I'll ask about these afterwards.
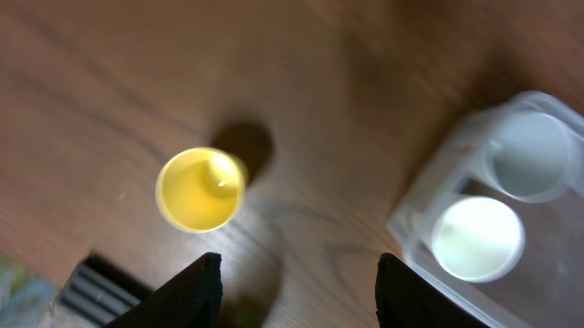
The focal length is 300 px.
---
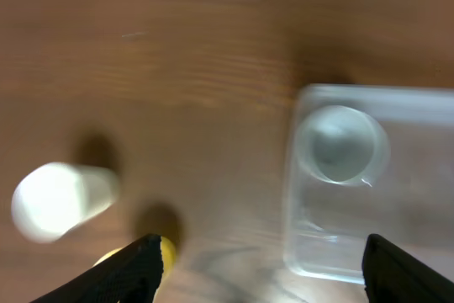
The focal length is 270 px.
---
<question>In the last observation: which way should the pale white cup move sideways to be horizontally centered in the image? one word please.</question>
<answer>right</answer>
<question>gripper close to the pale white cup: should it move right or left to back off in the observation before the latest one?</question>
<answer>left</answer>
